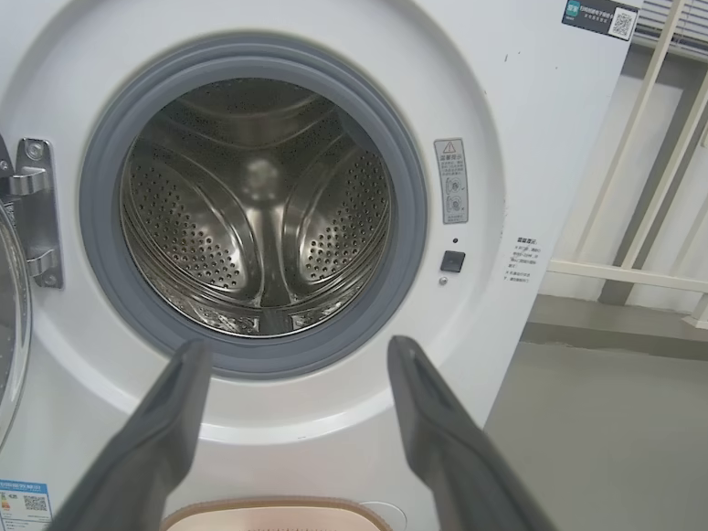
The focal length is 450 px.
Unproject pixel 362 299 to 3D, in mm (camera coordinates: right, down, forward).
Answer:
(10, 42, 527)

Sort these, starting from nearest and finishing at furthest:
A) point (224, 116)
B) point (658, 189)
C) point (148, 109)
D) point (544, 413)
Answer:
point (148, 109) < point (224, 116) < point (544, 413) < point (658, 189)

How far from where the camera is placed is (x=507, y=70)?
0.429 meters

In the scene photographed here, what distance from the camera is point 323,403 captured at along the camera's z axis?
53.7 centimetres

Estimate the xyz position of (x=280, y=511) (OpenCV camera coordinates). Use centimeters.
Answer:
(-9.4, 32.2, 54.3)

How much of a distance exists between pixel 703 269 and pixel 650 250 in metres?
0.181

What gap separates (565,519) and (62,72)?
3.331ft

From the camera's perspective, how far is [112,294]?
0.444 meters

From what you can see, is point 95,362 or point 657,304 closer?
point 95,362

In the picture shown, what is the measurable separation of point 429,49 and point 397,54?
2.8 cm

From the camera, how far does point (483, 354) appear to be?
52.9 centimetres

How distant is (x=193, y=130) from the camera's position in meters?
0.754

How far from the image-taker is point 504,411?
44.31 inches

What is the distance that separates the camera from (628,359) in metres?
1.581

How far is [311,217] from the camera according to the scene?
2.779ft

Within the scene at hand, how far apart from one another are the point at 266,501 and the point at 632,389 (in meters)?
1.260

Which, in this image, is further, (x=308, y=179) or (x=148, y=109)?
(x=308, y=179)

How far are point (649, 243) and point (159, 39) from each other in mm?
1911

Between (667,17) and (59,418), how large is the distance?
1.776 metres

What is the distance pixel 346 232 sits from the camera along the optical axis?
2.820 feet

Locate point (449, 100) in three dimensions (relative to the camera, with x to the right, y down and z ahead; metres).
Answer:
(0.089, -0.152, 0.444)

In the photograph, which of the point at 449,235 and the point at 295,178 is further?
the point at 295,178

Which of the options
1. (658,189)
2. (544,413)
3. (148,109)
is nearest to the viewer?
(148,109)
